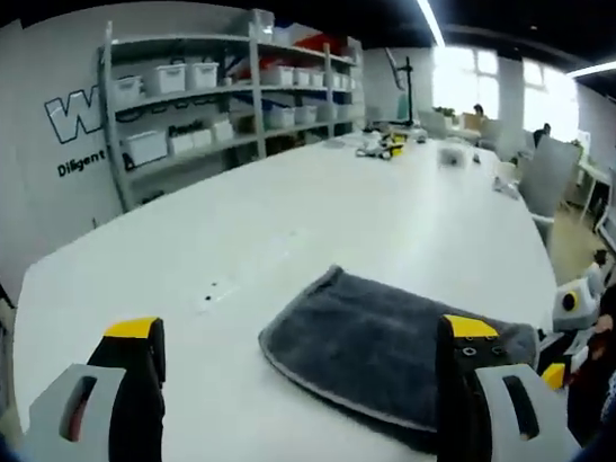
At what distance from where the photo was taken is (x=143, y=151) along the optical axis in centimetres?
164.9

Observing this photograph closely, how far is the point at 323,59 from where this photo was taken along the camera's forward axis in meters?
3.046

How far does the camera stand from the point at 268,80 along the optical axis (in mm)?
2491

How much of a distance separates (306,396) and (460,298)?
0.887ft

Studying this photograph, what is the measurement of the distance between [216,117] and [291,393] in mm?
2657

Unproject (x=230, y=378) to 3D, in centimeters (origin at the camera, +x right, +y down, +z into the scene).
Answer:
(-8.9, 17.6, 23.4)

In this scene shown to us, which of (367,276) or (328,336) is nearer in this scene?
(328,336)

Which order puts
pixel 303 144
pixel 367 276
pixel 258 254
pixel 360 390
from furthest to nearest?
pixel 303 144 > pixel 258 254 > pixel 367 276 > pixel 360 390

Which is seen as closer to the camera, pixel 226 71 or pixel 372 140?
pixel 372 140

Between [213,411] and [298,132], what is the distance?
153.04 inches

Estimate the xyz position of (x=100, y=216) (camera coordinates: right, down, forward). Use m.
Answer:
(-2.043, -0.098, 1.697)

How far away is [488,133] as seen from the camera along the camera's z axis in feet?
8.655

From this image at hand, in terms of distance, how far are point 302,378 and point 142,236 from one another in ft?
1.818

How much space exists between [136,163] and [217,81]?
1.427 m

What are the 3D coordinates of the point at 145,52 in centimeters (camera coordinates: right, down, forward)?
(-147.5, -161.1, 132.7)

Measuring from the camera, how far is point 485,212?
1.791 feet

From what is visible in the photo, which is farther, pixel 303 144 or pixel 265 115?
pixel 303 144

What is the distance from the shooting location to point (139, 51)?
48.60 inches

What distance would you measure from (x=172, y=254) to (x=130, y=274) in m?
0.111

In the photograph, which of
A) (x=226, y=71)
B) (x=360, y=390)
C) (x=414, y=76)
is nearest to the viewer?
(x=360, y=390)

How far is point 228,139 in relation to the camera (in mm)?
2358

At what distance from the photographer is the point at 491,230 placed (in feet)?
1.534

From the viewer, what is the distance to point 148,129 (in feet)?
6.135
